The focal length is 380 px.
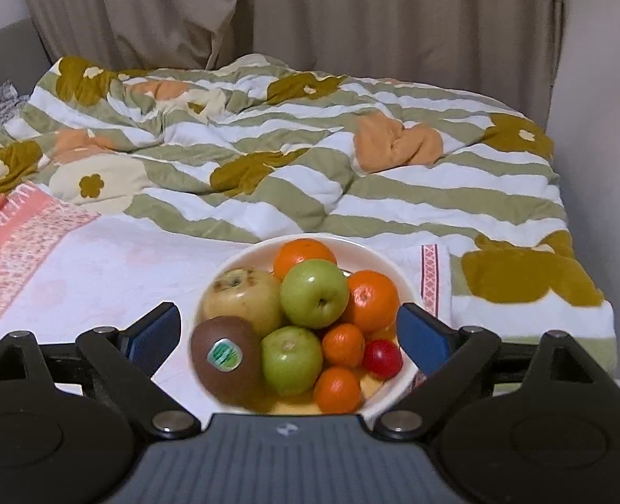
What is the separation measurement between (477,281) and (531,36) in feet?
3.43

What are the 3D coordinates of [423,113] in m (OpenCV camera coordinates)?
(0.315, -0.370, 0.986)

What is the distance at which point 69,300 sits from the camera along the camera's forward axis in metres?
0.38

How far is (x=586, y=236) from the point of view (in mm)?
833

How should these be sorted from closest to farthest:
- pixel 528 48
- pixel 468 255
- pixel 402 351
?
pixel 402 351
pixel 468 255
pixel 528 48

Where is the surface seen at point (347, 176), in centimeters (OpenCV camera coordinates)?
(8.0, -15.8, 80.7)

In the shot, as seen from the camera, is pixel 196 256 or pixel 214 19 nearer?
pixel 196 256

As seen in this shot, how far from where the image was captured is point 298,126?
95.7 centimetres

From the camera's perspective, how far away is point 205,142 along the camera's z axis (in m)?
0.91

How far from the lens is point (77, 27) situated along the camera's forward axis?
1263mm

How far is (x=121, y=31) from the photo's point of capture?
1.22 m

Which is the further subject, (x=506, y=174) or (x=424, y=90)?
(x=424, y=90)

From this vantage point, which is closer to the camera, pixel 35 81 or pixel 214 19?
pixel 214 19

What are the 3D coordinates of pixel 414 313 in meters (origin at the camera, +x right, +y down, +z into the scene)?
(0.035, 0.021, 0.128)

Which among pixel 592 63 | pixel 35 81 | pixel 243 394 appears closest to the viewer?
pixel 243 394

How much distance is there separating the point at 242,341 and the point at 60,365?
18.7cm

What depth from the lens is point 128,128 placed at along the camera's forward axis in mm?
971

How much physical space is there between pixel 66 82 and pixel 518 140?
1.38 m

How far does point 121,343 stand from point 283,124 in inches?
36.87

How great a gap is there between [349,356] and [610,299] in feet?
2.50

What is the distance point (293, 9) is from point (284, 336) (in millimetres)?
1281

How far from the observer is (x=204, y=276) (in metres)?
0.40

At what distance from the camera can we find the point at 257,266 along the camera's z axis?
0.38 metres
